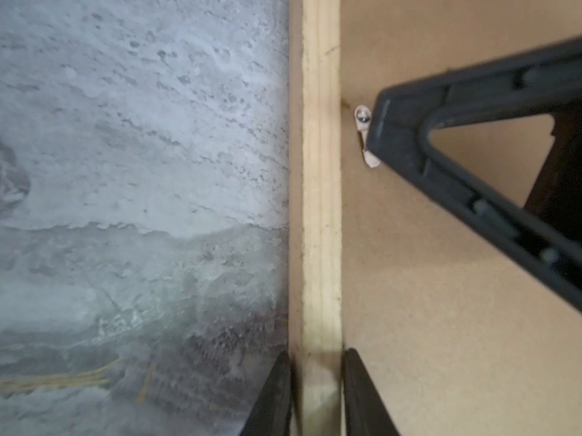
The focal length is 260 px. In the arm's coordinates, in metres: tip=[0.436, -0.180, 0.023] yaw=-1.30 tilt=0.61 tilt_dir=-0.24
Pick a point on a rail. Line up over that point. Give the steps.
Rail: at (320, 182)
Going straight down, the gripper lands at: (314, 367)
Offset right in the image ≈ -0.002 m
Offset up in the image ≈ 0.062 m
Image right, in the arm's axes = (cos(yaw), sin(yaw)) = (cos(-1.30), sin(-1.30)) = (0.267, -0.964)
Image up, in the arm's axes = (-sin(yaw), cos(yaw)) = (0.964, 0.267)
Move = offset right × image right + offset up × image up = -0.002 × (0.267, -0.964) + 0.062 × (0.964, 0.267) = (0.059, 0.018) m
New position = tip + move = (0.436, -0.180) + (0.059, 0.018) = (0.495, -0.162) m
Distance to move = √(0.059² + 0.018²) = 0.062 m
Lined up already (within 0.02 m)? 0.062 ≥ 0.02, so no
